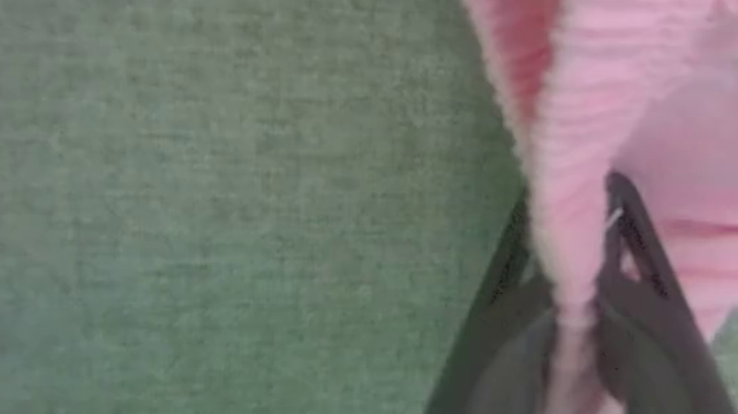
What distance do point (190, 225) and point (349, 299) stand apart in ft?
0.08

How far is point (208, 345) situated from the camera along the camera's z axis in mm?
106

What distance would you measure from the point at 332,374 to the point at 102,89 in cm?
5.0

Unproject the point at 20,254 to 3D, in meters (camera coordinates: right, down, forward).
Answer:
(-0.044, 0.006, 0.103)

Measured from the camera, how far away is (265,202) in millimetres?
98

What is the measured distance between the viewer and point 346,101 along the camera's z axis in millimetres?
94

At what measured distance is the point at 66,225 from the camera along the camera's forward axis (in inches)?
3.98

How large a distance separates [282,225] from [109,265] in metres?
0.02

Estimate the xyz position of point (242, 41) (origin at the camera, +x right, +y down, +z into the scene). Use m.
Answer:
(-0.016, -0.021, 0.092)

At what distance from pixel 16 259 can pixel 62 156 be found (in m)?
0.02

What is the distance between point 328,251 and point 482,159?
0.03 metres

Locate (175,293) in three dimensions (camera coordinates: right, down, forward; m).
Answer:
(-0.025, 0.011, 0.104)

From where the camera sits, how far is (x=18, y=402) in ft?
0.36

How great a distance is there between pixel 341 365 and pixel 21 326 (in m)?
0.04

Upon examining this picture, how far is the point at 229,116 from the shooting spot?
0.10 meters

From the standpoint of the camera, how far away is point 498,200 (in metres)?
0.10

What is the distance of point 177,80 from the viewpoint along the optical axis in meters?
0.09

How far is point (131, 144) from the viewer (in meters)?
0.10
